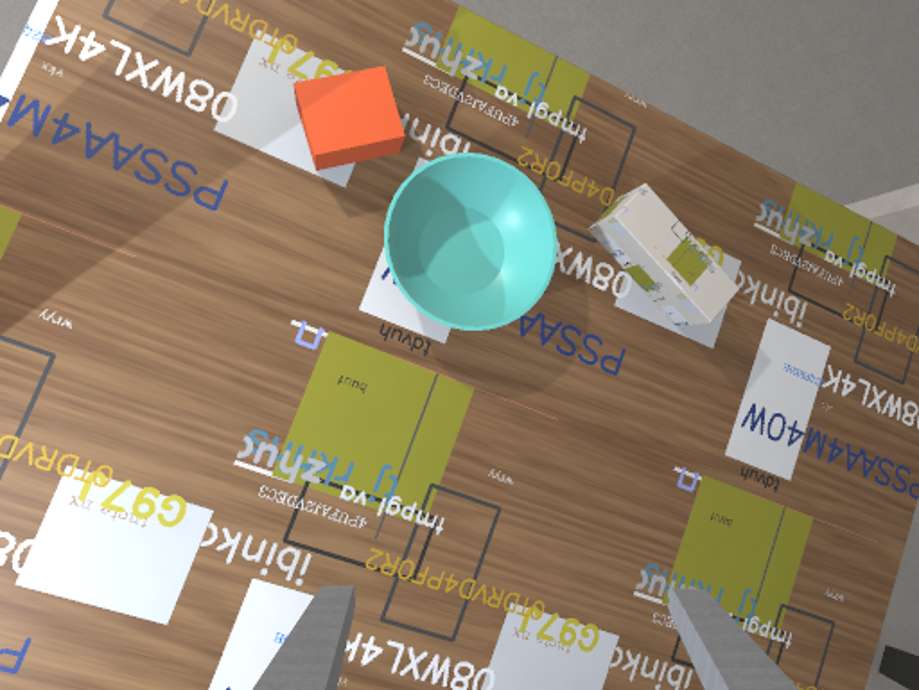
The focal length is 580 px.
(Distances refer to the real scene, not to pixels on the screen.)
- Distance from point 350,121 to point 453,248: 12.0 centimetres
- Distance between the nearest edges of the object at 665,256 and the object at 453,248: 4.6 centimetres
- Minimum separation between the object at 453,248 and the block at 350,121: 2.6 centimetres
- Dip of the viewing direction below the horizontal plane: 77 degrees
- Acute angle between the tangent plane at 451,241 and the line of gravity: 90 degrees
